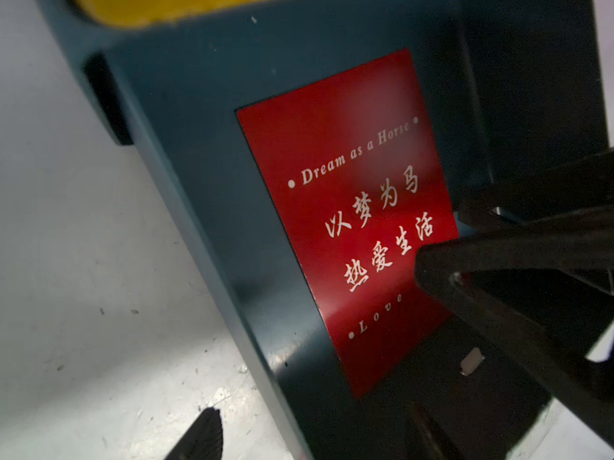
Prompt: How far in front of the end effector tip, along its axis, is the red postcard at (339, 137)?
A: 14.8 centimetres
B: 8.6 centimetres
C: 5.0 centimetres
D: 25.5 centimetres
Response: B

Prompt: Do I correct left or right to get aligned with the red postcard at (339, 137)?
A: left
B: right
Response: B

